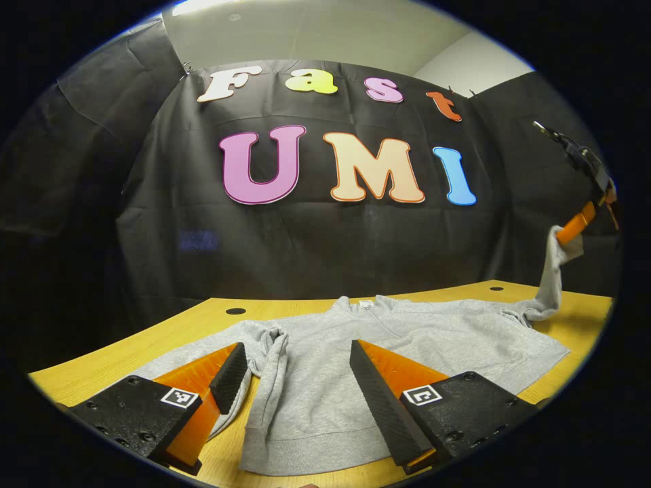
Query: Out of point [156, 297] and point [398, 113], which one is the farther away?
Result: point [398, 113]
Query: Checking: how far is point [441, 182] from my camera right now, in meters? Number only.
Result: 0.680
Query: If I drew a straight line from point [398, 113] to point [247, 289], how long would it be, in meters? Number only.
Result: 0.961
Query: Please report the distance between the lens and point [418, 296]. Give it in meters. Number only.
Result: 0.630
Query: I want to know how far point [247, 289] is from the camera. Give it in meters. Number only.
Result: 0.641
Query: Estimate the distance that separates point [156, 297] and point [304, 206]. Give it in meters. Number only.
Result: 0.629
